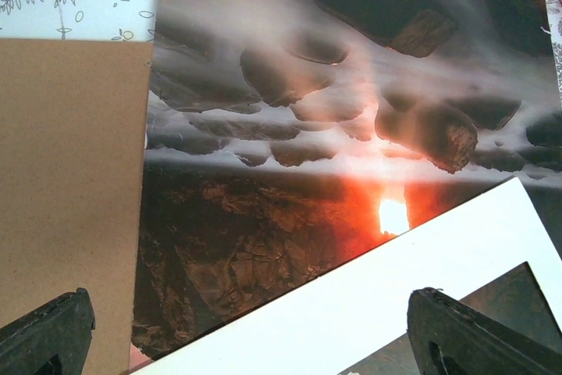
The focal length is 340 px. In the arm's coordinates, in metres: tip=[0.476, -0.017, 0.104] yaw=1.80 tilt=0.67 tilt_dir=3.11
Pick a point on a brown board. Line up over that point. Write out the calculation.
Brown board: at (32, 159)
Where the gripper would land: (216, 284)
Error right in the picture ≈ -0.097 m
Error up in the picture ≈ 0.064 m
Picture right, in the arm's axes = (cos(yaw), sin(yaw)) = (cos(1.80), sin(1.80)) = (-0.227, 0.974)
Picture up, in the arm's axes = (-sin(yaw), cos(yaw)) = (-0.974, -0.227)
Move = error right · picture right + error up · picture up = -0.097 · (-0.227, 0.974) + 0.064 · (-0.974, -0.227) = (-0.040, -0.109) m
Target = tip + move = (0.476, -0.017) + (-0.040, -0.109) = (0.436, -0.126) m
Length of the move = √((-0.040)² + (-0.109)²) = 0.116 m
Lined up before the move (within 0.02 m)? 0.116 ≥ 0.02, so no
